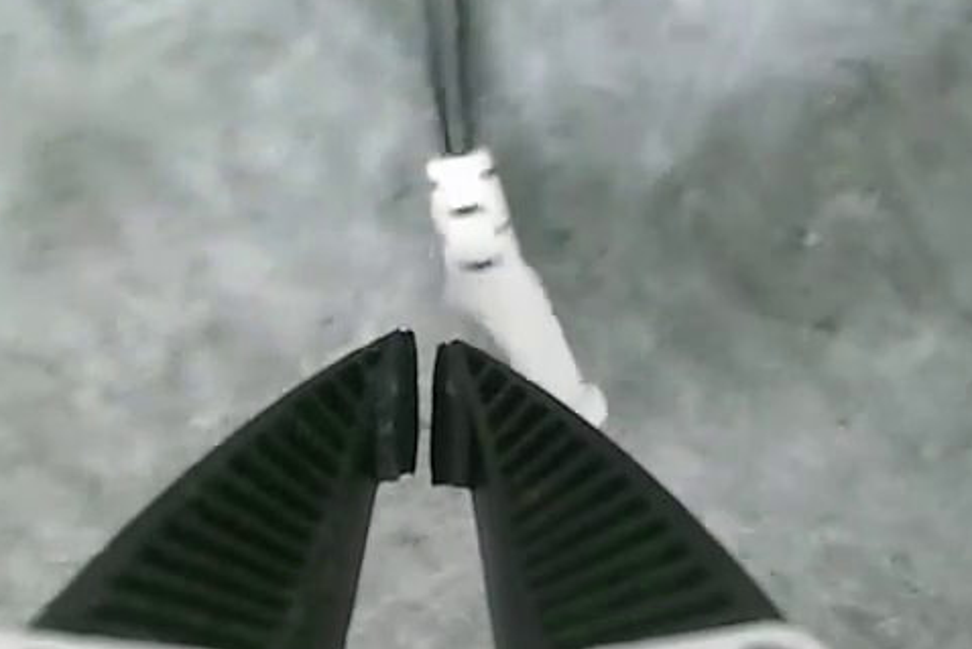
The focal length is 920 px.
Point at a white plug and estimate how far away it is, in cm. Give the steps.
Location: (493, 287)
Opposite edges: (469, 315), (540, 281)
Span in the image = sqrt((540 - 469)^2 + (315 - 281)^2) = 79 px
Real span ≈ 1.2 cm
Depth = focal length * real span / span in the image = 920 * 1.2 / 79 = 14.0 cm
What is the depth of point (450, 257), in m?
0.13
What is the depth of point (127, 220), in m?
0.13
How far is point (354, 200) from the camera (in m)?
0.13
